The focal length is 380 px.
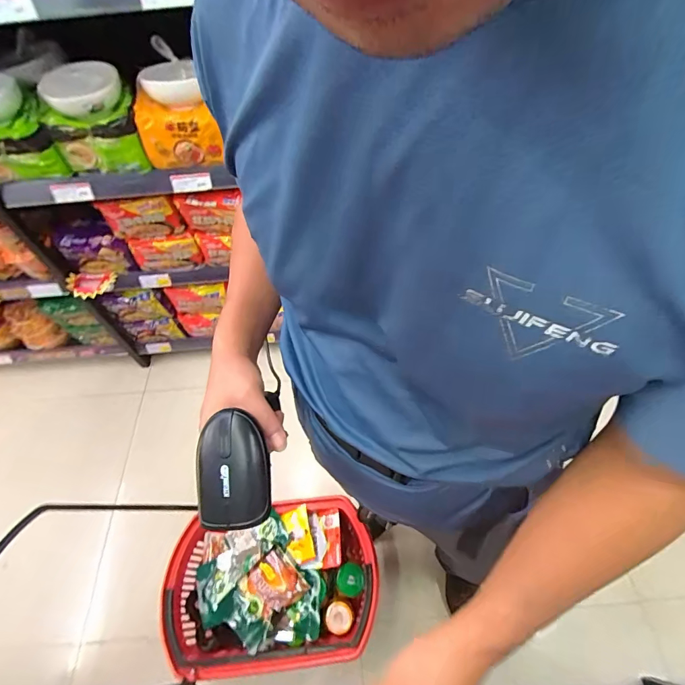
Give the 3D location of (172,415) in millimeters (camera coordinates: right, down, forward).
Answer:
(-662, 286, 1485)

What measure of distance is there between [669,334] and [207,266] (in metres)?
1.201

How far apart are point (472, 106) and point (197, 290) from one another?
1.183m

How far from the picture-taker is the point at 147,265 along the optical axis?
43.07 inches

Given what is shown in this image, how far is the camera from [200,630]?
32.85 inches

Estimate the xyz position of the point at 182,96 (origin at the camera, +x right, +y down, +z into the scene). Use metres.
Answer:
(-0.346, -0.531, 0.822)

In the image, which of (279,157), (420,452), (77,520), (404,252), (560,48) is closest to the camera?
(560,48)

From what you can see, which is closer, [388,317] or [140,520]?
[388,317]

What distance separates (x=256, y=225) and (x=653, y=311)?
10.19 inches

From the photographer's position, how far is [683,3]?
0.119m

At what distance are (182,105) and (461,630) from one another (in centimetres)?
101.9

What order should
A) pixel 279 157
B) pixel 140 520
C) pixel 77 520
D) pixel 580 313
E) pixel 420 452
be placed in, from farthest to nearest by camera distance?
pixel 140 520, pixel 77 520, pixel 420 452, pixel 279 157, pixel 580 313

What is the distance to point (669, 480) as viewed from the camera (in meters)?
0.287

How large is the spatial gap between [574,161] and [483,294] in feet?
0.235

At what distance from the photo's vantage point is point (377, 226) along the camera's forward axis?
0.222 metres

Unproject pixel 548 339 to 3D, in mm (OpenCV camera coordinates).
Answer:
(105, -2, 195)

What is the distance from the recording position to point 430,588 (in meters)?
1.060

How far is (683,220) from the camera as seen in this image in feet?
0.461

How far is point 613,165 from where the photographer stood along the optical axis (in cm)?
14.2

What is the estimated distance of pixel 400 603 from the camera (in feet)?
3.412

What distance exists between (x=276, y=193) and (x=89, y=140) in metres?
0.852

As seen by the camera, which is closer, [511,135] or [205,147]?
[511,135]

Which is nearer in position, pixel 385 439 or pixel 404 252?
pixel 404 252
